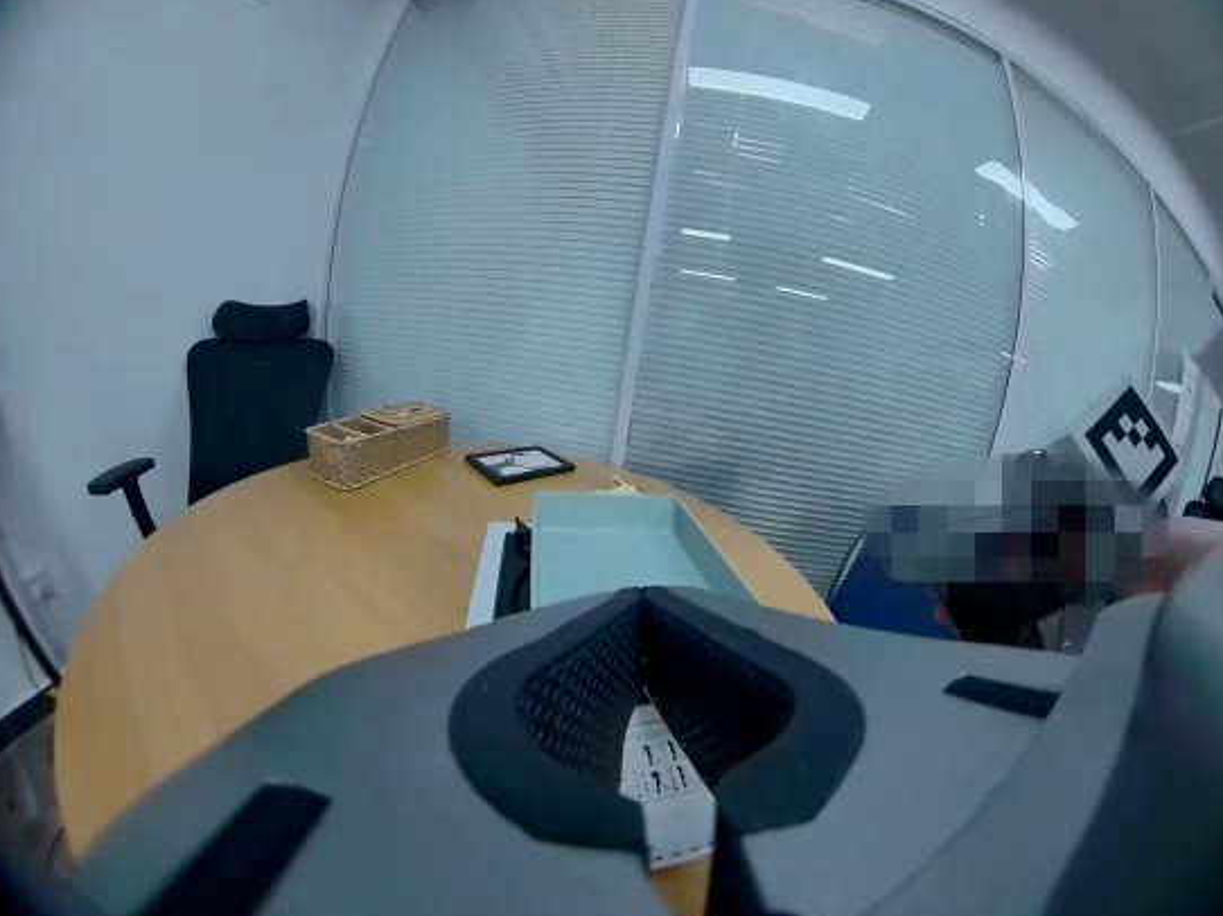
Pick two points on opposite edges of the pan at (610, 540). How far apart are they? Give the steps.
True span ≈ 17.0 cm
Opposite edges: (532, 550), (708, 541)
Span in the image = √((708 − 532)² + (550 − 541)²) = 176 px
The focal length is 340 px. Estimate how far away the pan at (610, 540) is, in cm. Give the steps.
Distance from the camera = focal length × true span ÷ span in the image = 340 × 17.0 ÷ 176 = 32.8 cm
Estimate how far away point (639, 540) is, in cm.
34.3
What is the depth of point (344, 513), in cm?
42.1
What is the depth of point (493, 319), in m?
0.83
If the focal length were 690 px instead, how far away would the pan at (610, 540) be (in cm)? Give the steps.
Distance from the camera = focal length × true span ÷ span in the image = 690 × 17.0 ÷ 176 = 66.6 cm
